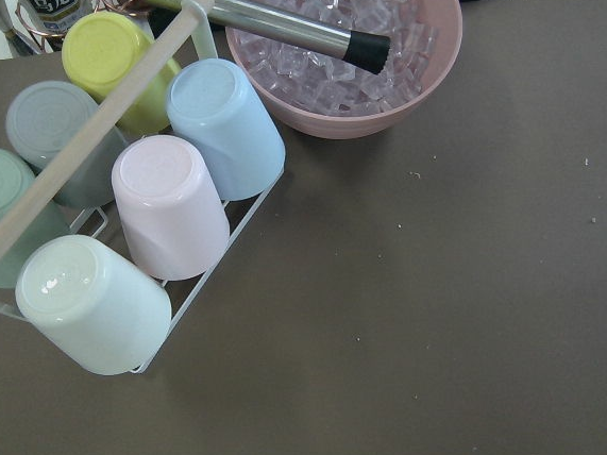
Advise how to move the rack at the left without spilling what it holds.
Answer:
Lift it slowly and keep it level.
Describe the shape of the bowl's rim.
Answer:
Round
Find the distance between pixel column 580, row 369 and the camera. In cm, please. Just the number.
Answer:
42.3
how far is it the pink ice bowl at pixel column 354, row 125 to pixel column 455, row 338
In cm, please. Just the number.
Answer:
20.2
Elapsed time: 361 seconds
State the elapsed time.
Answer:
361 seconds
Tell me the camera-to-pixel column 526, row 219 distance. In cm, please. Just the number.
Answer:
46.5
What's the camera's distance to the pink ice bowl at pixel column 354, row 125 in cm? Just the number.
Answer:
41.4
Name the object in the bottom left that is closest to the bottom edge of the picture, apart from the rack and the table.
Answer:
A white cup
